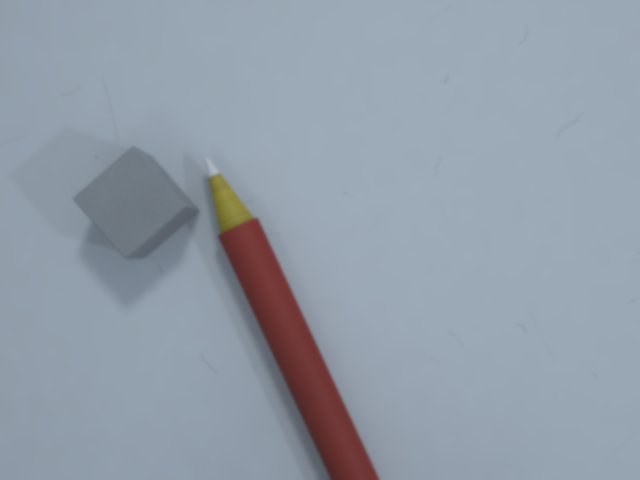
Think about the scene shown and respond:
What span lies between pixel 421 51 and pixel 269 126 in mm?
55

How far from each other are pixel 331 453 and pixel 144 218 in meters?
0.09

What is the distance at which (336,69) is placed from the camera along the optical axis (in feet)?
0.73

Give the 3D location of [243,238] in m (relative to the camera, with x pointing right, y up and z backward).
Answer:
(-0.023, 0.000, -0.208)

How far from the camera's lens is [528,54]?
0.22 m

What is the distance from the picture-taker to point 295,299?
21.4 cm

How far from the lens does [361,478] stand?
0.21 metres

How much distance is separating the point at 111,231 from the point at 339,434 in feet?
0.30

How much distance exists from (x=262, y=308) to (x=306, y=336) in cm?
1.6

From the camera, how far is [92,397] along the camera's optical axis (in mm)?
221

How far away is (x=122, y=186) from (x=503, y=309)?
12.4 cm

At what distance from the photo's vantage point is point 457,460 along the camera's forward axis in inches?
8.71

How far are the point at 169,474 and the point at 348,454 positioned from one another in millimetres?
59

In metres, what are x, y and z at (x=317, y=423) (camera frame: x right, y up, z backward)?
(-0.001, -0.055, -0.208)

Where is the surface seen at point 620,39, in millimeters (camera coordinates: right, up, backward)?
(97, 65, -223)

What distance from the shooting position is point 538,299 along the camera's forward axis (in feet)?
0.73

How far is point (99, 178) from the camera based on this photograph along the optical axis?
0.653 feet

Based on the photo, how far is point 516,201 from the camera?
0.22 metres
